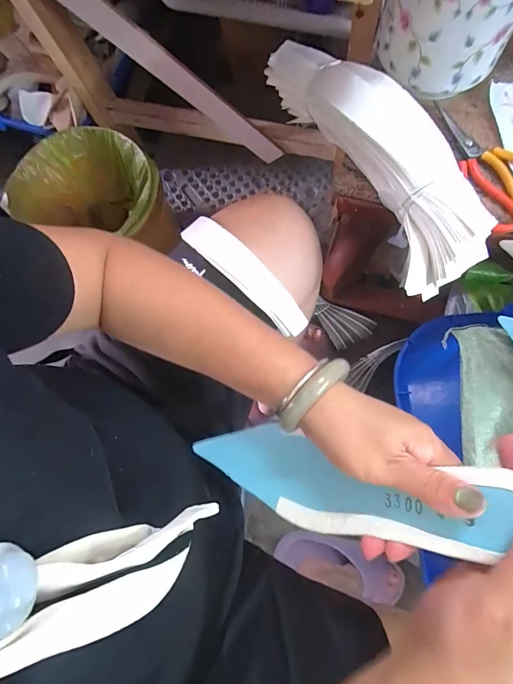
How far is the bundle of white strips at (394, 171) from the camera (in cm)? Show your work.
Edges: (287, 39), (449, 284)
Physical span ≈ 35.1 cm
Apparent span = √((449 − 287)² + (284 − 39)²) = 294 px
Focal length ≈ 350 px
Depth = focal length × physical span / apparent span = 350 × 35.1 / 294 = 41.8 cm
